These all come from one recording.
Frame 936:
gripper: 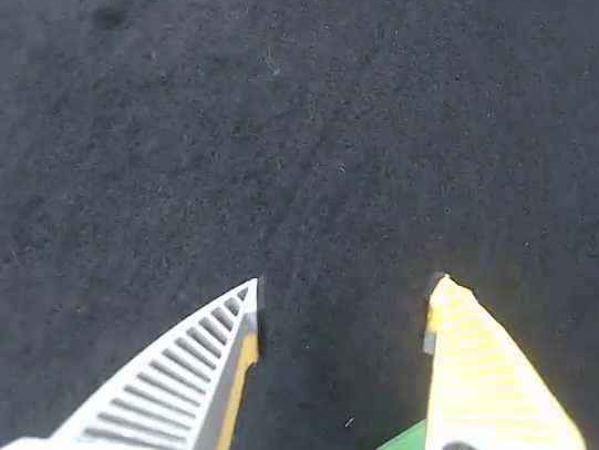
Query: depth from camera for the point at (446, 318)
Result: Maybe 11.6 centimeters.
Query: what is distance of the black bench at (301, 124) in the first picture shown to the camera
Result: The depth is 20.0 centimeters.
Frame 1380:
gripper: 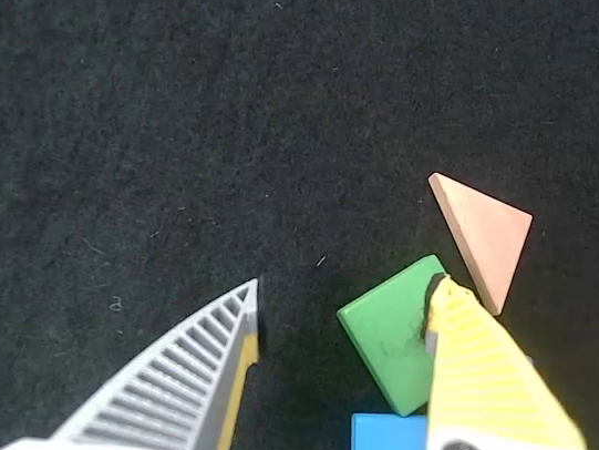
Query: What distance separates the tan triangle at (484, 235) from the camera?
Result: 16.5 centimeters.
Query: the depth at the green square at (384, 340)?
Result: Roughly 15.1 centimeters.
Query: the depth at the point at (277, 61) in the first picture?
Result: Roughly 20.8 centimeters from the viewpoint.
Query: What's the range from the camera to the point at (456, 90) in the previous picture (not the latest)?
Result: Close to 22.1 centimeters.
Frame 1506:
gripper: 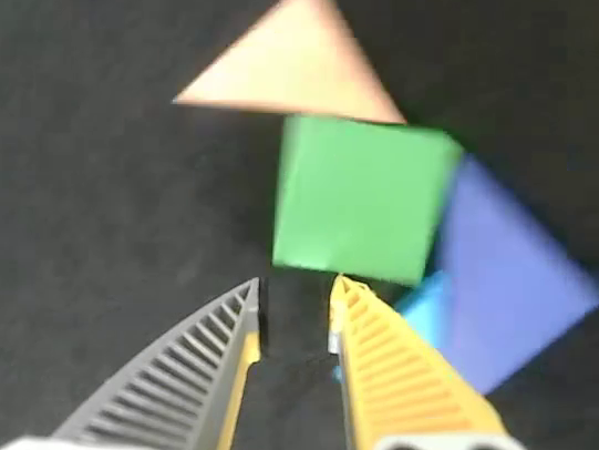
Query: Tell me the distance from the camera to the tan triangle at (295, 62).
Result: The depth is 10.9 centimeters.
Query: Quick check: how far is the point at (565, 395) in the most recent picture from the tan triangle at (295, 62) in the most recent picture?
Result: 10.9 centimeters
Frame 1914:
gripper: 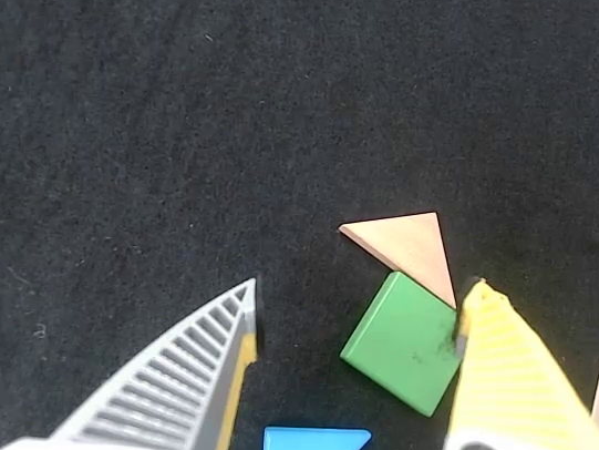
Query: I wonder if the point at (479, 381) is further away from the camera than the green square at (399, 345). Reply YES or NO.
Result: NO
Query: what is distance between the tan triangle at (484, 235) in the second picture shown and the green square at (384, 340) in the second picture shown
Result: I get 4.9 centimeters.
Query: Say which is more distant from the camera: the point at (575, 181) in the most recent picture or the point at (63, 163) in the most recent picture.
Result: It would be the point at (575, 181) in the most recent picture.
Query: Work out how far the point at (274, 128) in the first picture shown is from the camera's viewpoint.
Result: I'd say 19.7 centimeters.
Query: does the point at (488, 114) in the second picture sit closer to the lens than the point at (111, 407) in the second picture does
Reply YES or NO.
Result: NO
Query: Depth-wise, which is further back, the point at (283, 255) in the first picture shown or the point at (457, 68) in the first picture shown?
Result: It would be the point at (457, 68) in the first picture shown.
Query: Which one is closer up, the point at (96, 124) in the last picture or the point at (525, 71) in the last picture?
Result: That's the point at (96, 124) in the last picture.
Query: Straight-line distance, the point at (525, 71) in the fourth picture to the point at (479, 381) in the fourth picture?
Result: Roughly 14.1 centimeters.
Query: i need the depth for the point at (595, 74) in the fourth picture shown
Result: Roughly 20.5 centimeters from the viewpoint.
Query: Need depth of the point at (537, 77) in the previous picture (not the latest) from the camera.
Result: 10.8 centimeters.
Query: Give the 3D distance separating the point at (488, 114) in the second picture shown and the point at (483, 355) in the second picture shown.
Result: About 9.9 centimeters, straight-line.
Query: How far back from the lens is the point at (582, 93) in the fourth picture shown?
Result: Estimated at 20.3 centimeters.
